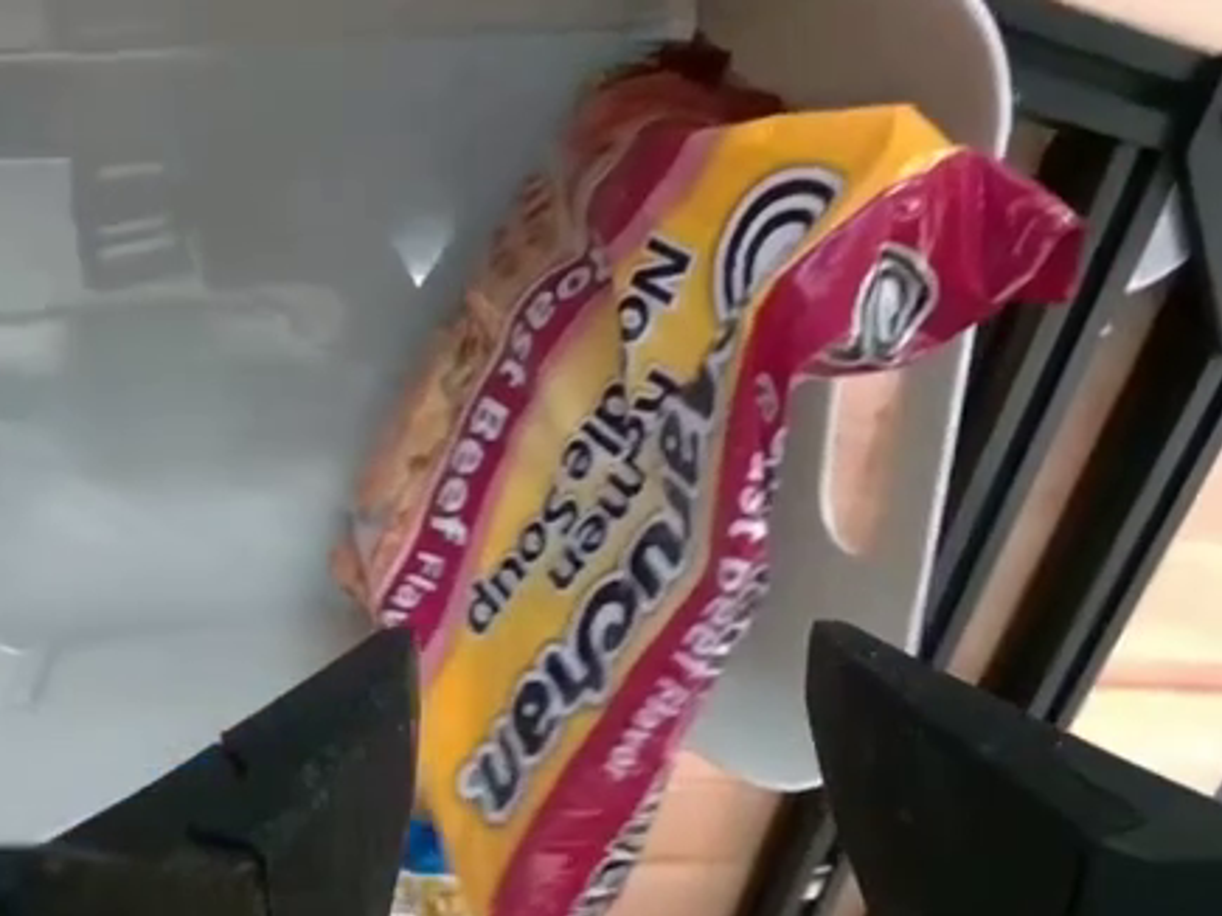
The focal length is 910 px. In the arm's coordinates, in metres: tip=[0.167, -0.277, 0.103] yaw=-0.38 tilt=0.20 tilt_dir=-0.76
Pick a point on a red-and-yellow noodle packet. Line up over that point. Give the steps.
Red-and-yellow noodle packet: pixel (664, 479)
Where the gripper would land: (592, 584)
Offset right in the image ≈ 0.010 m
Offset up in the image ≈ 0.015 m
Image right, in the arm's axes = (cos(yaw), sin(yaw)) = (cos(-0.38), sin(-0.38)) = (0.929, -0.371)
Image up, in the arm's axes = (-sin(yaw), cos(yaw)) = (0.371, 0.929)
Move = offset right × image right + offset up × image up = 0.010 × (0.929, -0.371) + 0.015 × (0.371, 0.929) = (0.015, 0.010) m
Goal = tip + move = (0.167, -0.277) + (0.015, 0.010) = (0.182, -0.267) m
Distance to move = √(0.015² + 0.010²) = 0.018 m
Lined up already (within 0.02 m)? 0.018 < 0.02, so yes
